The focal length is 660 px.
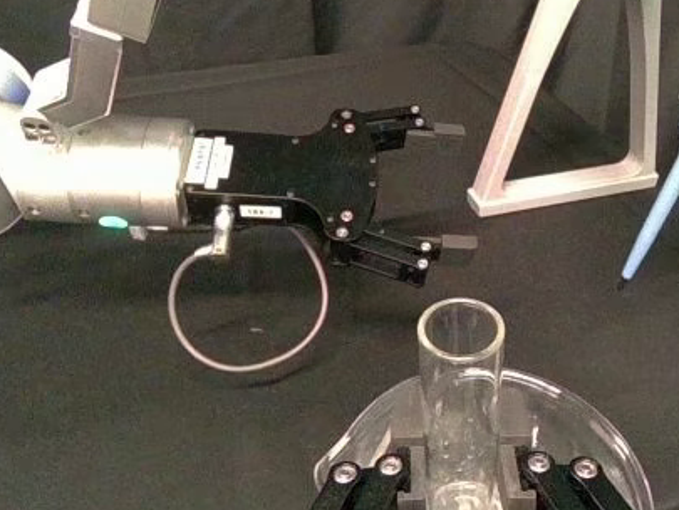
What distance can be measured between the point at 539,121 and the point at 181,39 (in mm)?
383

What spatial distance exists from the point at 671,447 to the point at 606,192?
23.5cm

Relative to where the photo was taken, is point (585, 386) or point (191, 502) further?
point (585, 386)

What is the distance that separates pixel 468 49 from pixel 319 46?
0.175 metres

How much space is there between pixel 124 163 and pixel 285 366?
0.476 feet

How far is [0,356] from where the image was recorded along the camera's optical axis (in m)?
0.406

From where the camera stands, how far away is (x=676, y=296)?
427 mm

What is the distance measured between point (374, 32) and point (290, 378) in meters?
0.499

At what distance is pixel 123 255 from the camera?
1.557 feet

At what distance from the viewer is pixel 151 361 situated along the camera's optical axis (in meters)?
0.398

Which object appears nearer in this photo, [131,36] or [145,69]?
[131,36]

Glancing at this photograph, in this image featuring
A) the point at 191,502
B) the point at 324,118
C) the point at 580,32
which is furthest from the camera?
the point at 580,32

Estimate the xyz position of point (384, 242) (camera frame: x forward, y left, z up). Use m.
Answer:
(0.335, -0.023, 0.007)

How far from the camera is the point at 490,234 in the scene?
0.484 meters

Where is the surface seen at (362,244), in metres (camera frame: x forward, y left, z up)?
(0.333, -0.012, 0.006)

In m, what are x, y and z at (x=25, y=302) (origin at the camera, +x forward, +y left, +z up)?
(0.440, 0.196, -0.029)

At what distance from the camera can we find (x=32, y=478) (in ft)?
1.129

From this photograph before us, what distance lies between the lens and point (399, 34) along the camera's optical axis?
76.1cm

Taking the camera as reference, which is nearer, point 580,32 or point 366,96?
point 366,96

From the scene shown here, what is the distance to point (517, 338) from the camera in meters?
0.411

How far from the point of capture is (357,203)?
33.4 centimetres

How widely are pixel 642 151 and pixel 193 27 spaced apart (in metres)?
0.468

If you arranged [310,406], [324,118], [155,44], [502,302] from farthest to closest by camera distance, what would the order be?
[155,44], [324,118], [502,302], [310,406]
